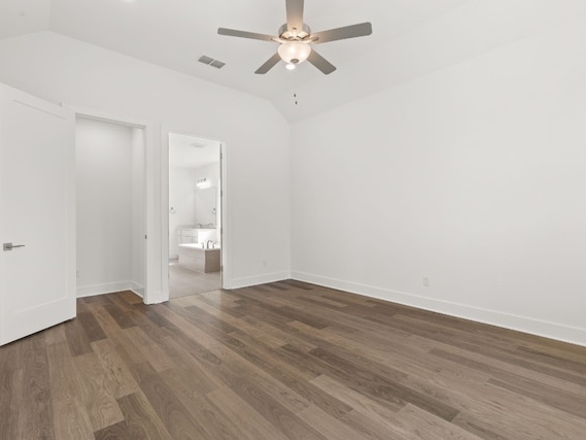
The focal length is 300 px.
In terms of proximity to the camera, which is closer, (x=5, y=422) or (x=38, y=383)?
(x=5, y=422)

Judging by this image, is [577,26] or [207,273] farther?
[207,273]

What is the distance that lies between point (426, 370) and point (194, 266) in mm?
5629

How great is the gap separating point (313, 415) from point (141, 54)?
451 cm

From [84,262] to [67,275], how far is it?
1343 millimetres

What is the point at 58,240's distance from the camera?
3.35 metres

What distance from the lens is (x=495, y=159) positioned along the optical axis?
3354 mm

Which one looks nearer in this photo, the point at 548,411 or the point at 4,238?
the point at 548,411

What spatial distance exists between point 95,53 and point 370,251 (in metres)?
4.54

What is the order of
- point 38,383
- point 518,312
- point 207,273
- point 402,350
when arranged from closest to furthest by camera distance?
point 38,383 → point 402,350 → point 518,312 → point 207,273

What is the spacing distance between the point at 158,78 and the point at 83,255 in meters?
2.87

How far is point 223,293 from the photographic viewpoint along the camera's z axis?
4.75 m

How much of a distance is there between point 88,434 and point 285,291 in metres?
3.39

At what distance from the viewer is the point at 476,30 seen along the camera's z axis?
3.21m

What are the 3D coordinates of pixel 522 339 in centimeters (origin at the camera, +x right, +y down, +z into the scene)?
(223, 116, 296)

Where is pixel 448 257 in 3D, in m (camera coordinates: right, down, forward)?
(1.91, 0.46, 3.74)

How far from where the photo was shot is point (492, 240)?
3.38m

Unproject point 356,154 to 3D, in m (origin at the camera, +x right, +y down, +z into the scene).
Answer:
(1.01, -1.04, 4.79)

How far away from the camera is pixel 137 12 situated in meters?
3.15

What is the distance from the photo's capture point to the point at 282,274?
19.0 feet

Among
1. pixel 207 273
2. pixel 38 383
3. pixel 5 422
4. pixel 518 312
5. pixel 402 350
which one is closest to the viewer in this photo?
pixel 5 422

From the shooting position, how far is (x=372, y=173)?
15.0ft

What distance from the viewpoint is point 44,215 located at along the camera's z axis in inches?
127
